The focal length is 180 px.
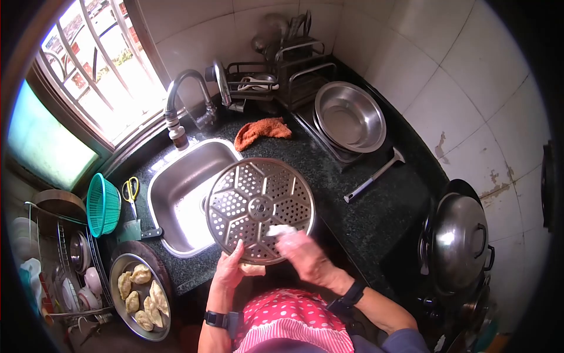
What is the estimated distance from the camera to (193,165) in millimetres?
686

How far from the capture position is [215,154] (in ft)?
2.246

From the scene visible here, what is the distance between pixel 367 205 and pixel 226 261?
46.9 centimetres

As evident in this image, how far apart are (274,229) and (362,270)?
12.96 inches

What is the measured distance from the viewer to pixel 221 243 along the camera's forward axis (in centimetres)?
39.7

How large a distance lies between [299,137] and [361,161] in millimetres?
259

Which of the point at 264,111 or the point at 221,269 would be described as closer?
the point at 221,269

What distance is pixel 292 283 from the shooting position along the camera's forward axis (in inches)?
37.19

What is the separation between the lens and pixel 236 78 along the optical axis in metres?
0.508

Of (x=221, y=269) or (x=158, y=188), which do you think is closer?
(x=221, y=269)

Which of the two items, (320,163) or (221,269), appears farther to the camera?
(320,163)

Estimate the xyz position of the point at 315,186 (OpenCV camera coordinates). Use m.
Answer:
(0.112, 0.001, 0.580)

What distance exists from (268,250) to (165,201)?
52.2 centimetres

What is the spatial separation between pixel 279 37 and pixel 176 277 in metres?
0.865

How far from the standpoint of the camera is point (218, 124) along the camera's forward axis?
642 mm

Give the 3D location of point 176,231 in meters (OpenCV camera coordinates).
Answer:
(-0.414, 0.182, 0.620)

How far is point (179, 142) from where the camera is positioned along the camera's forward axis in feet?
1.355

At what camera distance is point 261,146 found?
615mm

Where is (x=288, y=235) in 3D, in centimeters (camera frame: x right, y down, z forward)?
(1.7, 11.6, 41.2)

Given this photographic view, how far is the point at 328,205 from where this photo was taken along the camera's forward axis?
1.836 ft

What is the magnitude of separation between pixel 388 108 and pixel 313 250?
2.360 ft
